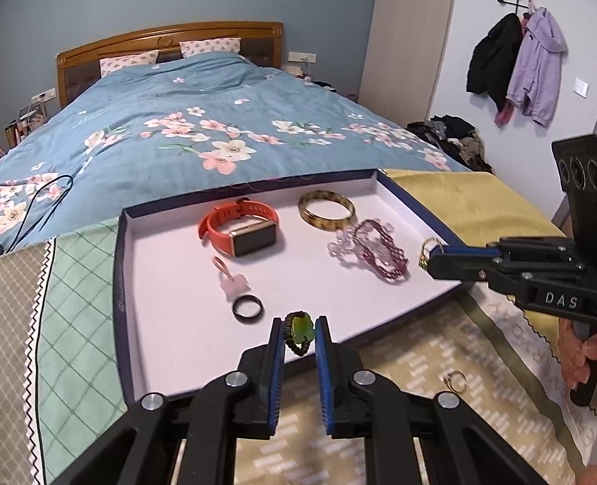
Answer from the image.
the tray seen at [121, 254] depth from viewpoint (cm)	19.0
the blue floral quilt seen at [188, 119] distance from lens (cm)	67.9
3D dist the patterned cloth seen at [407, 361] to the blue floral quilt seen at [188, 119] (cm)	76.9
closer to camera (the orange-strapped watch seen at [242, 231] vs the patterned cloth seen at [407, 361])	patterned cloth
